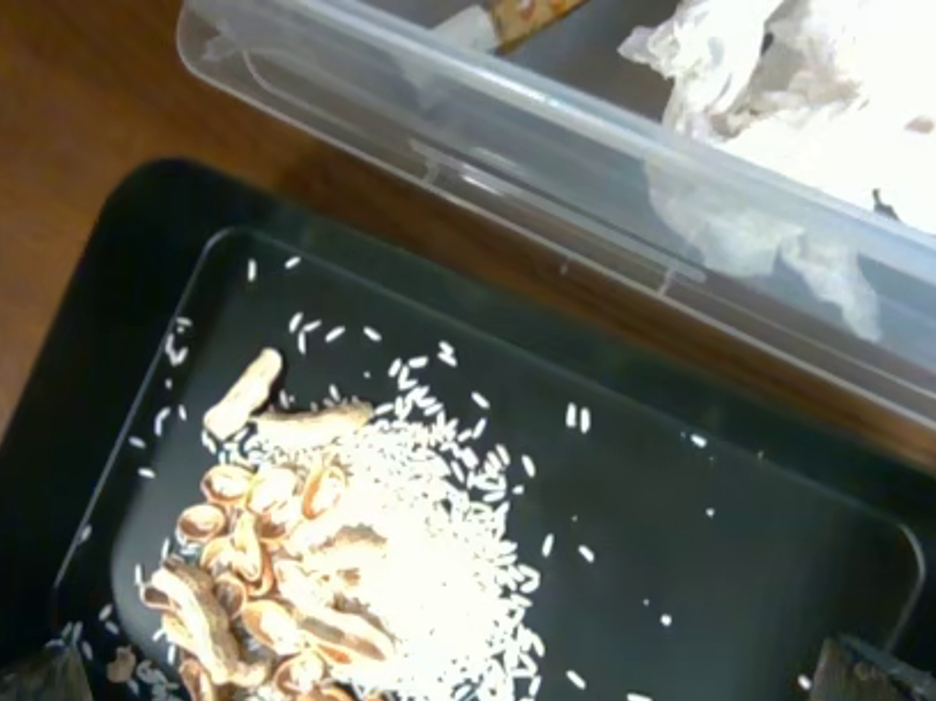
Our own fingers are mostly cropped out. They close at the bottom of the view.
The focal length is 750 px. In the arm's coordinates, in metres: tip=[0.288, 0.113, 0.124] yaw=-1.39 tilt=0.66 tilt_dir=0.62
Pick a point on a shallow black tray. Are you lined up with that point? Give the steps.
Shallow black tray: pixel (835, 543)
Where the gripper would land if lowered straight down: (594, 588)
Error right in the image ≈ 0.065 m
Error up in the image ≈ 0.014 m
Image right, in the arm's axes = (cos(yaw), sin(yaw)) = (cos(-1.39), sin(-1.39)) = (0.180, -0.984)
Image up, in the arm's axes = (-sin(yaw), cos(yaw)) = (0.984, 0.180)
Move = error right × image right + error up × image up = 0.065 × (0.180, -0.984) + 0.014 × (0.984, 0.180) = (0.025, -0.061) m
Target = tip + move = (0.288, 0.113) + (0.025, -0.061) = (0.313, 0.052) m
Distance to move = √(0.025² + (-0.061)²) = 0.066 m
Lined up (within 0.02 m)? 0.066 ≥ 0.02, so no
